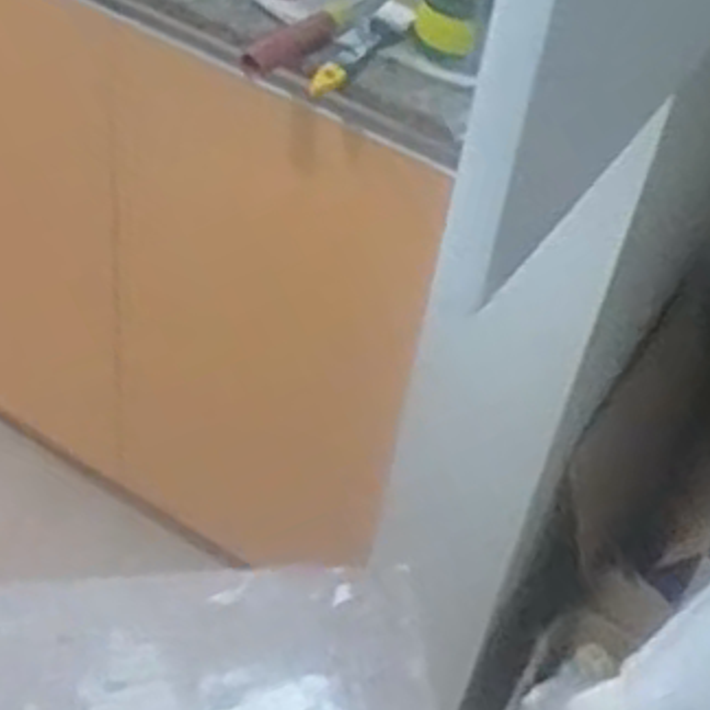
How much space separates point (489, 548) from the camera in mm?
1244

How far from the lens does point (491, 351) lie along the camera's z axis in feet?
3.659

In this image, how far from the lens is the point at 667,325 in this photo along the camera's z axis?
1.545 metres

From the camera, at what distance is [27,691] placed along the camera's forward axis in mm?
968

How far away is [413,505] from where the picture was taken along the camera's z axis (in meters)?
1.227

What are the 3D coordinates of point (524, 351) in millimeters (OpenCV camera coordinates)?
(144, -4, 1107)

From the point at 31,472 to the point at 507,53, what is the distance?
1.469 metres

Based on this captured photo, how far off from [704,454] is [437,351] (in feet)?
2.156

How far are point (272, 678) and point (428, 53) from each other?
516 mm

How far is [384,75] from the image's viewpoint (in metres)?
1.049

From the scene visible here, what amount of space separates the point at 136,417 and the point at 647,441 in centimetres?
74.1

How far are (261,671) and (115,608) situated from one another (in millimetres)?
126

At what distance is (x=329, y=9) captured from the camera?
1060 millimetres

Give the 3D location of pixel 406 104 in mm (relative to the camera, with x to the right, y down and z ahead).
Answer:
(41, -202, 1029)

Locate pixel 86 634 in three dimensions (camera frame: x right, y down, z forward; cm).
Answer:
(-20.6, 21.3, 100.9)

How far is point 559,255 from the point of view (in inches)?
39.86

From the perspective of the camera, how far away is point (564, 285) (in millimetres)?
1053

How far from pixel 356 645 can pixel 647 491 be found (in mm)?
755
